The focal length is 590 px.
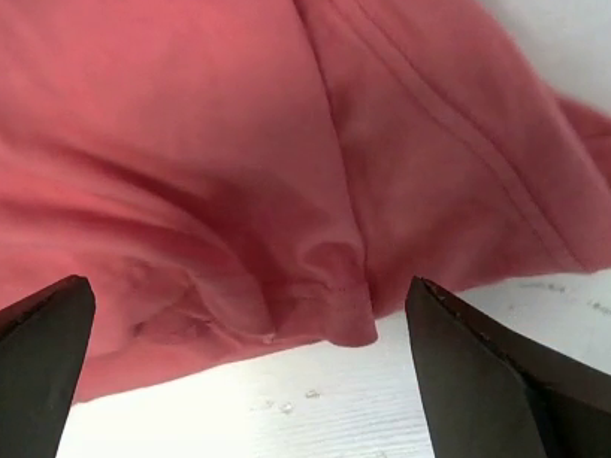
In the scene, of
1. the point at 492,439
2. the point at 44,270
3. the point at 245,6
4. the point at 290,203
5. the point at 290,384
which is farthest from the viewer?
the point at 290,384

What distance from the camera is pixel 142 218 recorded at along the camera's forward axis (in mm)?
192

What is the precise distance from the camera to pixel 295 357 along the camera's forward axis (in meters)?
0.233

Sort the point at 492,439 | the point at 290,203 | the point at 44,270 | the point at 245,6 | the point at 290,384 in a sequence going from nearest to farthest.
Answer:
1. the point at 492,439
2. the point at 245,6
3. the point at 290,203
4. the point at 44,270
5. the point at 290,384

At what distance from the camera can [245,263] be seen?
19.3 cm

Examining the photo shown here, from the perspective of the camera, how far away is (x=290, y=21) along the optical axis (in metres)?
0.157

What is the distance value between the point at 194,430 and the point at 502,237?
16.4 centimetres

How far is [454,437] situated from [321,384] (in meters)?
0.129

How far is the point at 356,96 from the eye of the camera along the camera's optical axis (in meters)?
0.167

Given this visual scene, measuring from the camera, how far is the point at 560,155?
6.48 inches

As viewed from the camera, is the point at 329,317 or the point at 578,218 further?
the point at 329,317

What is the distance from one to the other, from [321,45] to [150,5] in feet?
0.164

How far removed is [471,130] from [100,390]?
0.572 feet

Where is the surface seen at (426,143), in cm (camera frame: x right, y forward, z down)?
(3.5, 17.1, -2.5)

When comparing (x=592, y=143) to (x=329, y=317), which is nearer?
(x=592, y=143)

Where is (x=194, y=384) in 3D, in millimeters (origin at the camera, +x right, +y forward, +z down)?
(-47, 248, 66)

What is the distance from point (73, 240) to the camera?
0.194 m

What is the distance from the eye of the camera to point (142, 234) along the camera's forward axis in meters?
0.189

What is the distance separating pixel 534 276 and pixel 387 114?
0.080 metres

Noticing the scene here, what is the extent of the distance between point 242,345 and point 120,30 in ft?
0.369

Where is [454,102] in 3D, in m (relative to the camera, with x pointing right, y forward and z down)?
(0.041, 0.164, -0.035)

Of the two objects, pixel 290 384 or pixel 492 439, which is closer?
pixel 492 439

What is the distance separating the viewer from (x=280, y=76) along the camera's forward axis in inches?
6.51
